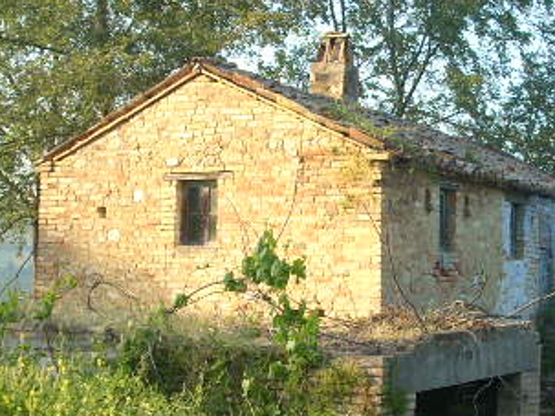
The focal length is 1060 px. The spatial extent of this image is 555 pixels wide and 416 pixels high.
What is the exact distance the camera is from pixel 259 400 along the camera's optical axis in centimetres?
939

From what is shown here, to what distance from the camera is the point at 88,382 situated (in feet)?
27.1

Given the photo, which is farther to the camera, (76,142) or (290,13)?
(290,13)

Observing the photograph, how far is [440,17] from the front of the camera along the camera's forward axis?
91.8ft

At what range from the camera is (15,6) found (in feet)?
71.5

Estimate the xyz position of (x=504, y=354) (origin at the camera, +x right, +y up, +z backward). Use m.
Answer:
(2.53, -1.64, -11.60)

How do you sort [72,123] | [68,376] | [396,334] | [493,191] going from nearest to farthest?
[68,376] < [396,334] < [493,191] < [72,123]

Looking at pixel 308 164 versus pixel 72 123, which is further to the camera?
pixel 72 123

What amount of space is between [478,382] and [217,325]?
12.6ft

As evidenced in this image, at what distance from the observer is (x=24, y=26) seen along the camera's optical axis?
2198 centimetres

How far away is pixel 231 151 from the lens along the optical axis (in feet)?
50.4

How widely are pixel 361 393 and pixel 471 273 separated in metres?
7.87

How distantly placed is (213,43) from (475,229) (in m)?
7.77

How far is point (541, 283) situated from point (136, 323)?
37.1 ft

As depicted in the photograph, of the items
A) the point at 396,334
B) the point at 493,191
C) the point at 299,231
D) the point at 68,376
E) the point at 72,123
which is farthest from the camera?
the point at 72,123

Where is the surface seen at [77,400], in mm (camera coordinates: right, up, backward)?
(-1402, -1363, -7681)

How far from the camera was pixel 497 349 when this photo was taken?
450 inches

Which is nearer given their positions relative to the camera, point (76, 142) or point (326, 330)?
point (326, 330)

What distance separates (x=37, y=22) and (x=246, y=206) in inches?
348

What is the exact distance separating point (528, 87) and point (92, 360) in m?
21.0

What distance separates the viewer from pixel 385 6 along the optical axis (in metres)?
29.1

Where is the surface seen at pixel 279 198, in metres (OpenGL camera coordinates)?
(0.03, 0.13, -14.88)

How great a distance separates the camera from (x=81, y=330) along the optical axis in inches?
409
